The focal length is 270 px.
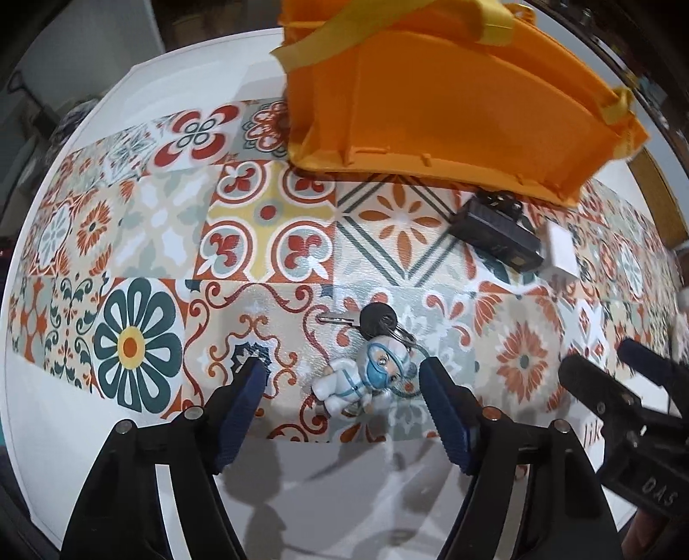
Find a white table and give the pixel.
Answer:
[344, 495]

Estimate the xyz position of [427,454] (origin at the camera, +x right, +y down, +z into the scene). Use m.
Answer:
(0.053, 0.098, 0.134)

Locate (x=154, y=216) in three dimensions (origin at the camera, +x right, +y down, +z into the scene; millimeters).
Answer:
(-149, -61, 166)

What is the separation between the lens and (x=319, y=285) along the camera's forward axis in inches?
6.22

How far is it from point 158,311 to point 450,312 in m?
0.192

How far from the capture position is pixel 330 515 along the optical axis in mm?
119

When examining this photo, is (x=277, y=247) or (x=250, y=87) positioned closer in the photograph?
(x=277, y=247)

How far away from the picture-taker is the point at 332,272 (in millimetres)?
162

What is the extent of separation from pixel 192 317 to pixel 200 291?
0.018 meters

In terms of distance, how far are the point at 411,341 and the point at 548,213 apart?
0.667ft

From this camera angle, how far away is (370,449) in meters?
0.134

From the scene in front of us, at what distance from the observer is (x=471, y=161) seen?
0.175 metres

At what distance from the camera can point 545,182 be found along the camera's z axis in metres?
0.181

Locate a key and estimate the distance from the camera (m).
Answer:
(374, 321), 0.151 m

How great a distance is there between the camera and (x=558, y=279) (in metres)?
0.164

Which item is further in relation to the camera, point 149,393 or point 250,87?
point 250,87

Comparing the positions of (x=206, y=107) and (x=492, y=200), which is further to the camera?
(x=206, y=107)

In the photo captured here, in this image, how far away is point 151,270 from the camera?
15.3cm

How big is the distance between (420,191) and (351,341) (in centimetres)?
12.4
